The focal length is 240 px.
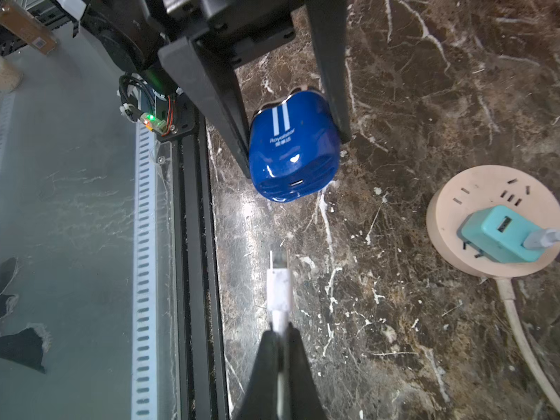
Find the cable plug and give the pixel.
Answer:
(279,284)

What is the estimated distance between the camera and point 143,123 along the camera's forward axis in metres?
0.385

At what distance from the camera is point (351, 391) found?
0.790 feet

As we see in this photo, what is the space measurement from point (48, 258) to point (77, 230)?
6.4 cm

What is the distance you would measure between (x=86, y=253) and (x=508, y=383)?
21.25 inches

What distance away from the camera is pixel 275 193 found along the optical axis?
0.133 m

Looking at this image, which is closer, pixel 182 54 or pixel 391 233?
pixel 182 54

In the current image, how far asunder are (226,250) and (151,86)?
28.6cm

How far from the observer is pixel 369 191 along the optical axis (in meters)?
0.284

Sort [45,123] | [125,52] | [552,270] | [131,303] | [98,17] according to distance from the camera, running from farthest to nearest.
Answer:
[45,123] → [131,303] → [125,52] → [98,17] → [552,270]

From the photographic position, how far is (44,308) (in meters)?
0.364

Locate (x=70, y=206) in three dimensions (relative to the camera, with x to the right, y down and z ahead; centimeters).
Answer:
(-36.1, -0.6, 40.4)

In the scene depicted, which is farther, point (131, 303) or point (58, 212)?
point (58, 212)

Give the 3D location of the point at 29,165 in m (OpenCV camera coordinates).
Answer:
(-0.488, -0.081, 0.458)

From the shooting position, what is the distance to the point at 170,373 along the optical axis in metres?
0.290

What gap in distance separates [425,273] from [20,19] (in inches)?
33.07

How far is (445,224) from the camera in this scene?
230 millimetres

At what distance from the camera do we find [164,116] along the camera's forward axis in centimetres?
38.9
